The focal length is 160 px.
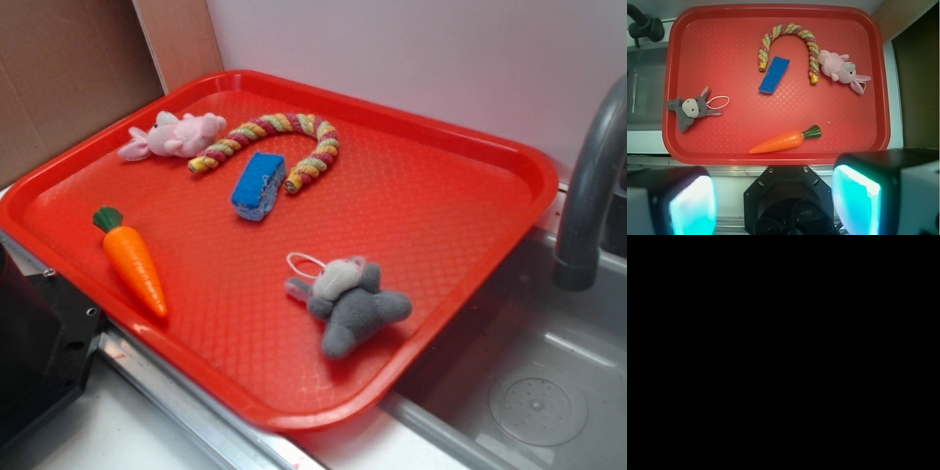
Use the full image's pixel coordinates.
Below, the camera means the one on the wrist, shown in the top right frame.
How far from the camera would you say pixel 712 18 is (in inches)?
12.13

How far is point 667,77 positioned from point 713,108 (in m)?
0.11

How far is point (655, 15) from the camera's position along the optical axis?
30.2 cm

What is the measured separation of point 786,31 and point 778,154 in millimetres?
228

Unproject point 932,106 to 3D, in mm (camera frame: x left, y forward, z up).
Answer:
(-262, 243, 23)

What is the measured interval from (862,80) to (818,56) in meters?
0.09

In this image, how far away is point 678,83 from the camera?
296 millimetres

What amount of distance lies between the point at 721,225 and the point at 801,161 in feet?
0.61

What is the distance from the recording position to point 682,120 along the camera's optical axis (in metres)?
0.27

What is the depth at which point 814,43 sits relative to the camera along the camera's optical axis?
29.2 cm

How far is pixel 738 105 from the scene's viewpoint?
0.963ft

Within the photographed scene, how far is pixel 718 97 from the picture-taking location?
0.29 meters

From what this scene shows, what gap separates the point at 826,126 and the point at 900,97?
0.569 feet

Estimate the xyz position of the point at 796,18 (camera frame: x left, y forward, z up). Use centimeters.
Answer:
(-4.1, 31.0, 19.9)

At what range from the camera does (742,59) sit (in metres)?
0.30

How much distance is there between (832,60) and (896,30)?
12.8 cm

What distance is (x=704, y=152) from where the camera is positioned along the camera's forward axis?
0.29 meters

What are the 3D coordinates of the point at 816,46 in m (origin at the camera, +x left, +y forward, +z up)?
(-0.075, 0.291, 0.133)
